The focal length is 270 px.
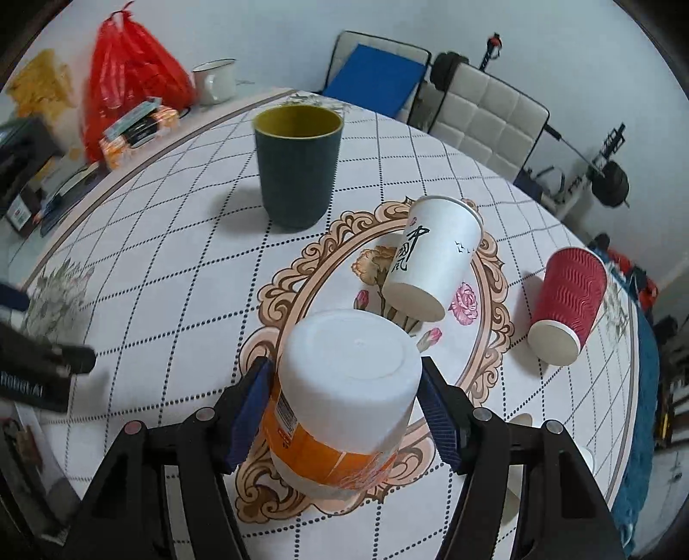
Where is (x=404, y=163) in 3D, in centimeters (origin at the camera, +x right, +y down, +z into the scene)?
(8.8, -18.2, 33.6)

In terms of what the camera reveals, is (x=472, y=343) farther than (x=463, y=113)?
No

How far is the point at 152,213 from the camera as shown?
247mm

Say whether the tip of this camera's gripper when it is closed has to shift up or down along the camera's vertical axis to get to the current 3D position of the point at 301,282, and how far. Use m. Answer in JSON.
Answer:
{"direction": "up", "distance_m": 0.045}

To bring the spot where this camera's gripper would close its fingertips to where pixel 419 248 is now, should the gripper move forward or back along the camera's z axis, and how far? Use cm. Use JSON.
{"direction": "forward", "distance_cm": 5.9}

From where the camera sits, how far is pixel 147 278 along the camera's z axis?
20.8 cm

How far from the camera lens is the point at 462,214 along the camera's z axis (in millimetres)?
194

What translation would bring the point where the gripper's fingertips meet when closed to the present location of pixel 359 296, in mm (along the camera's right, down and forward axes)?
(14, -34, 97)

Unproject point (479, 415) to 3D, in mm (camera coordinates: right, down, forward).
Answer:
(43, 38, 69)

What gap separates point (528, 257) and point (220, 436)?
36.6 centimetres

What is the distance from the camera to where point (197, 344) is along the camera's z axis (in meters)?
0.188

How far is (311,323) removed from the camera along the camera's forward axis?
4.22 inches

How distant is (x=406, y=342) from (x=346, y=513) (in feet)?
0.466

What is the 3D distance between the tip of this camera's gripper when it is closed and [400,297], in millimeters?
90

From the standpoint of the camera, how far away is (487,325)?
22.8 centimetres

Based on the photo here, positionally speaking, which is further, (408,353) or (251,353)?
(251,353)

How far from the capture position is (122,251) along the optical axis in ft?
0.715

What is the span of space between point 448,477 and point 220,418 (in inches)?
7.25

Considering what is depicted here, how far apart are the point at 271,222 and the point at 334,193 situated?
0.081 m

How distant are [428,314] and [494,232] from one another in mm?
184

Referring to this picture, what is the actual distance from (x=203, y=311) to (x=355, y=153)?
28.1 centimetres

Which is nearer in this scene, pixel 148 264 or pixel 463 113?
pixel 148 264

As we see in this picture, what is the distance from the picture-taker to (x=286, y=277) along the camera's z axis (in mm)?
226

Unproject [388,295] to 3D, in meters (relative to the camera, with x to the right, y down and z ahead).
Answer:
(0.036, 0.002, 0.207)

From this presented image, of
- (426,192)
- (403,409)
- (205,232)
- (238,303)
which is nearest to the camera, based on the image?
(403,409)

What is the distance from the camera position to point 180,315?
197 mm

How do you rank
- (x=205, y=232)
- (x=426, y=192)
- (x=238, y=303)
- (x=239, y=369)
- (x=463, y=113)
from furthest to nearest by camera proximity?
(x=463, y=113)
(x=426, y=192)
(x=205, y=232)
(x=238, y=303)
(x=239, y=369)
